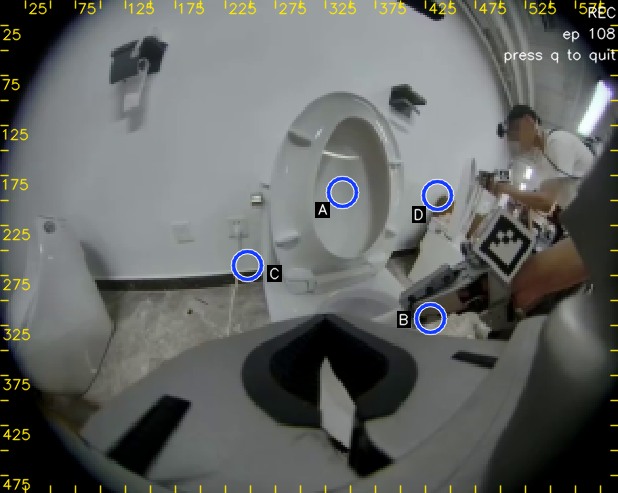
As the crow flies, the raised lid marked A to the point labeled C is 60.2 cm.
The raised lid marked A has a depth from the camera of 33.9 cm.
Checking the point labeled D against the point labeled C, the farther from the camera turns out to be the point labeled D.
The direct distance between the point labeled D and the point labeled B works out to 125.9 cm.
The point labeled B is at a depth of 17.5 cm.
